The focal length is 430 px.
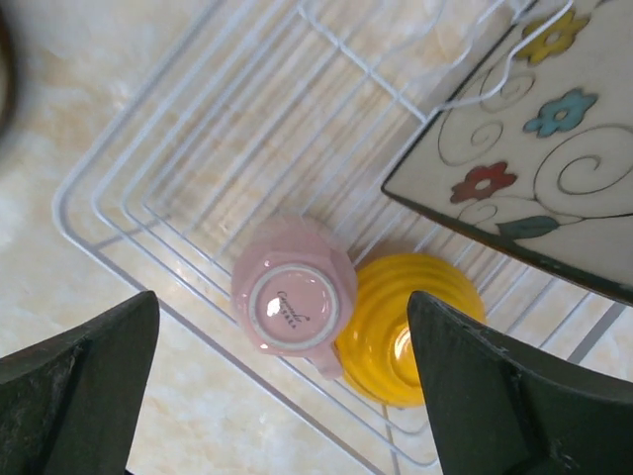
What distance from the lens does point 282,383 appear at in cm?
37.1

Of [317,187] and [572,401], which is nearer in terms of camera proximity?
[572,401]

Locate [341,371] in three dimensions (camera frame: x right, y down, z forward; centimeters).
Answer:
(1.6, 8.8, 28.0)

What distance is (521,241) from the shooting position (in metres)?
0.207

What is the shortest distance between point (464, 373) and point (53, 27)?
391 mm

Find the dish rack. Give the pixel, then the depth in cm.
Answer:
[172,168], 34.8 cm

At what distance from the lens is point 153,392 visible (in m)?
0.363

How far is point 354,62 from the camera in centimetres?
35.1

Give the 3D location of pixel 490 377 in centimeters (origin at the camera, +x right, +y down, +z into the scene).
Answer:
(3.6, 2.9, 9.0)

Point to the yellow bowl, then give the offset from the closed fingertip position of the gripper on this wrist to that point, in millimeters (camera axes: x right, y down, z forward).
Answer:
[382,322], offset (57, 38, 155)

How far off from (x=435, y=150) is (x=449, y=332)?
0.749 feet

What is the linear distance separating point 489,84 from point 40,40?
0.351 m

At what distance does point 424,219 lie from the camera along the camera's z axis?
0.367m

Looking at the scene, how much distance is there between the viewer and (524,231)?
0.695ft

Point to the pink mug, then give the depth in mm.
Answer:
(291, 297), 226 mm

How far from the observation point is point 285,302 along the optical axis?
0.227 metres

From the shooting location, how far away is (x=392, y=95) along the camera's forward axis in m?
0.354

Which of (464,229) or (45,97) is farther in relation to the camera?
(45,97)

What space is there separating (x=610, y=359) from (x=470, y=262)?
0.158 metres

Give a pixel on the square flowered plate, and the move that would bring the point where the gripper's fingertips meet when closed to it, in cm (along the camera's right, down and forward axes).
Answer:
[587, 148], offset (14.9, -6.6, 7.5)
